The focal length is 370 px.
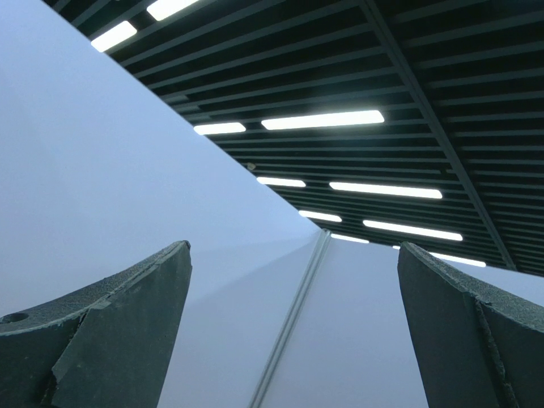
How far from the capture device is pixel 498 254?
11.506 ft

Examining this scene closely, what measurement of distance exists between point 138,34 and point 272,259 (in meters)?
2.371

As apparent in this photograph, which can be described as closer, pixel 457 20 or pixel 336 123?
pixel 457 20

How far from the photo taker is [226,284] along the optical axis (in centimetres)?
107.1

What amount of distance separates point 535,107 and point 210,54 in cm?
208.5

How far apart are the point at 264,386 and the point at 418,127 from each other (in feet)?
6.340

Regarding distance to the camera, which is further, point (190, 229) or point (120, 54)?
point (120, 54)

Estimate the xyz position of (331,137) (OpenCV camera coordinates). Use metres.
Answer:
(0.486, -0.538, 2.985)

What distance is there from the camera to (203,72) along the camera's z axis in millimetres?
2872

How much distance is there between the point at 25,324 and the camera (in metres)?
0.072

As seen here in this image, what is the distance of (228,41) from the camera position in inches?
94.79

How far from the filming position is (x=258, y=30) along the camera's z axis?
85.46 inches

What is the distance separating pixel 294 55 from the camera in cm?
233.7

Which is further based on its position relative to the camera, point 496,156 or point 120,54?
point 120,54

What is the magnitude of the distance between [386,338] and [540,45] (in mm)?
1389

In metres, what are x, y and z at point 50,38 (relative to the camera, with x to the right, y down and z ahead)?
(-0.423, -0.317, 0.730)

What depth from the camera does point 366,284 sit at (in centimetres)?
113.9

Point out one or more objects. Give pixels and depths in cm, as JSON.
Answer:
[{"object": "dark slatted ceiling", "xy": [473, 76], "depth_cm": 178.5}]
